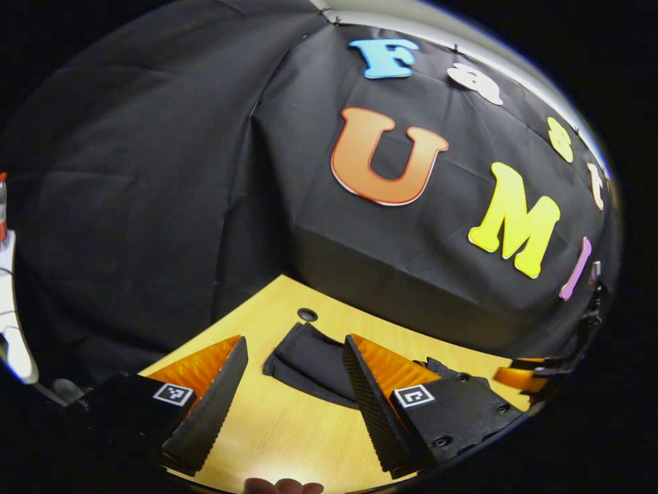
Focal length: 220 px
Question: How far are point (477, 165) and the jeans at (308, 360) from each other? A rough figure will do.
Answer: Approx. 69 centimetres.

Question: Work out whether point (477, 165) or the jeans at (308, 360) is the more distant one.
Answer: Point (477, 165).

Question: Give me the difference in range between point (387, 97) and point (170, 184), the first being farther. A rough figure will do.
Answer: Approx. 7 centimetres.

Question: Which is more close to camera, point (181, 140) or point (415, 390)?
Answer: Point (415, 390).

